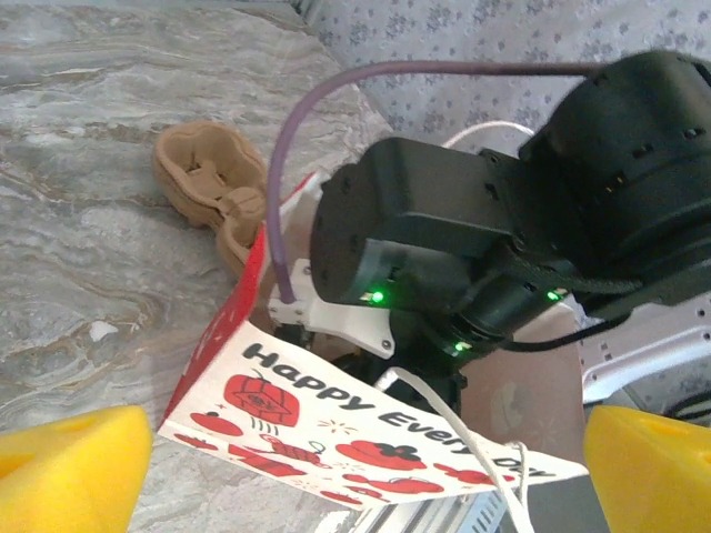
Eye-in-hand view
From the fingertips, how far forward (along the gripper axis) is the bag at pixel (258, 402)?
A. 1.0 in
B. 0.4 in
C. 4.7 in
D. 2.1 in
C
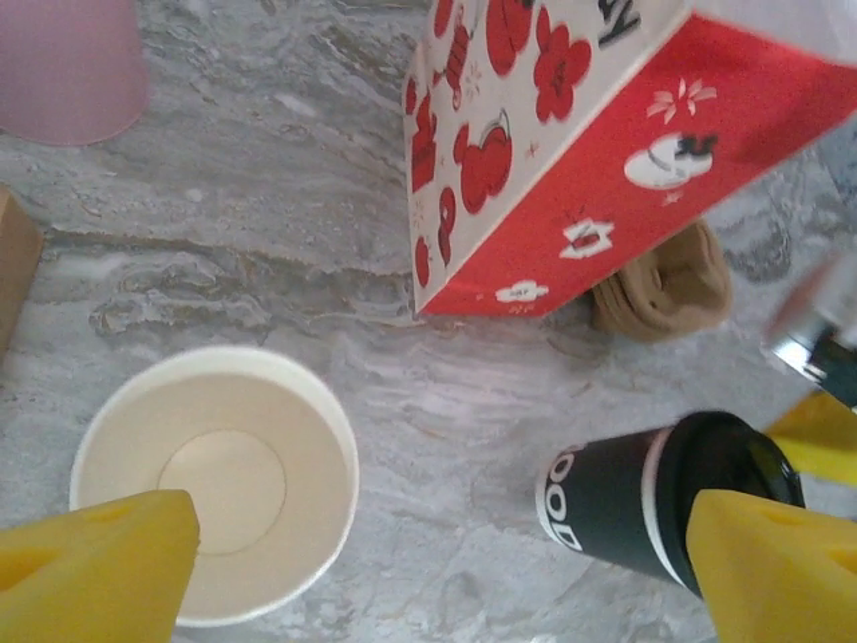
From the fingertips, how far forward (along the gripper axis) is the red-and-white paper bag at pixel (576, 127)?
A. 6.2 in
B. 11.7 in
A
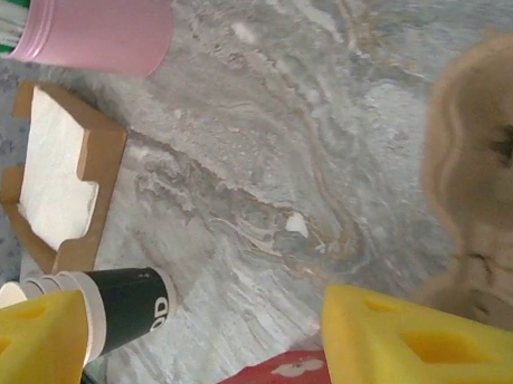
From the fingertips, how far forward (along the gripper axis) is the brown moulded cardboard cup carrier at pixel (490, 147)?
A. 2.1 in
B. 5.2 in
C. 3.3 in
B
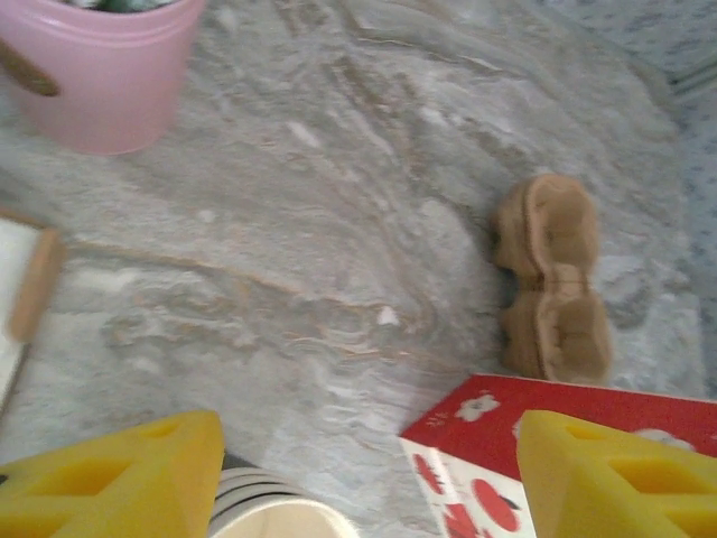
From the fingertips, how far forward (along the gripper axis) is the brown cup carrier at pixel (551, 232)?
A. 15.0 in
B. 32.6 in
A
